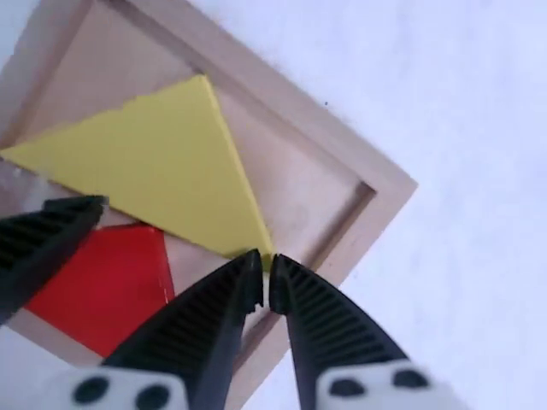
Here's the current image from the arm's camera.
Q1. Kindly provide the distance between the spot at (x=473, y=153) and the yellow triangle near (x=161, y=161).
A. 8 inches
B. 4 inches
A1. B

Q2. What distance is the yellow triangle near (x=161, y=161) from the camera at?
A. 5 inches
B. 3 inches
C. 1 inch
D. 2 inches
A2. A

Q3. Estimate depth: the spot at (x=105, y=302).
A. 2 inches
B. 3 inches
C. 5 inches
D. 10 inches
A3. C

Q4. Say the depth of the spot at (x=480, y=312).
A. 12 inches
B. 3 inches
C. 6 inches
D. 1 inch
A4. C

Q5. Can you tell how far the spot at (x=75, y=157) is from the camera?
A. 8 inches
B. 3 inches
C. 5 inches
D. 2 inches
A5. C

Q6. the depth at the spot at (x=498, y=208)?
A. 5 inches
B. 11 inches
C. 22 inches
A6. A

